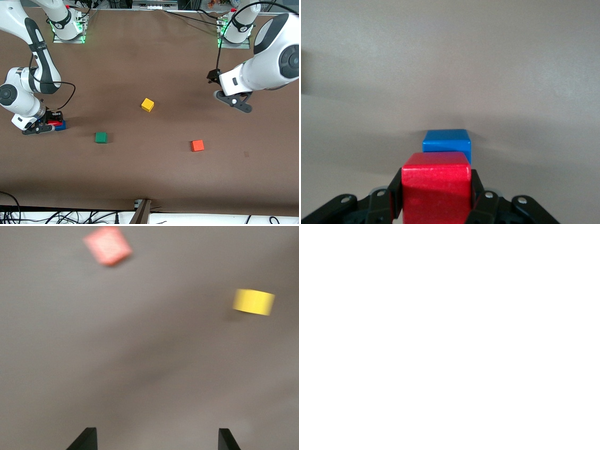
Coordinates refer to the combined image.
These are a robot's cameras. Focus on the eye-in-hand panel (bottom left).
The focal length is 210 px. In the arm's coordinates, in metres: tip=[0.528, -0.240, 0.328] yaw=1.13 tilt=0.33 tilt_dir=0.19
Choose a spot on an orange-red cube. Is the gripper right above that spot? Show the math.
Orange-red cube: pixel (108, 245)
Where the gripper would land: (138, 333)
Gap right in the picture ≈ -0.043 m
Gap up in the picture ≈ 0.175 m
Picture right, in the arm's axes = (cos(yaw), sin(yaw)) = (cos(1.13), sin(1.13)) = (0.427, 0.904)
Picture up, in the arm's axes = (-sin(yaw), cos(yaw)) = (-0.904, 0.427)
Move = gap right × picture right + gap up × picture up = -0.043 × (0.427, 0.904) + 0.175 × (-0.904, 0.427) = (-0.177, 0.036) m
New position = tip + move = (0.528, -0.240) + (-0.177, 0.036) = (0.351, -0.204) m
Length of the move = √((-0.177)² + 0.036²) = 0.181 m
Lined up (within 0.02 m)? 0.181 ≥ 0.02, so no
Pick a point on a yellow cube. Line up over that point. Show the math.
Yellow cube: pixel (254, 302)
Where the gripper would land: (138, 333)
Gap right in the picture ≈ 0.267 m
Gap up in the picture ≈ 0.063 m
Picture right, in the arm's axes = (cos(yaw), sin(yaw)) = (cos(1.13), sin(1.13)) = (0.427, 0.904)
Picture up, in the arm's axes = (-sin(yaw), cos(yaw)) = (-0.904, 0.427)
Move = gap right × picture right + gap up × picture up = 0.267 × (0.427, 0.904) + 0.063 × (-0.904, 0.427) = (0.057, 0.268) m
New position = tip + move = (0.528, -0.240) + (0.057, 0.268) = (0.585, 0.028) m
Length of the move = √(0.057² + 0.268²) = 0.274 m
Already lined up (within 0.02 m)? 0.274 ≥ 0.02, so no
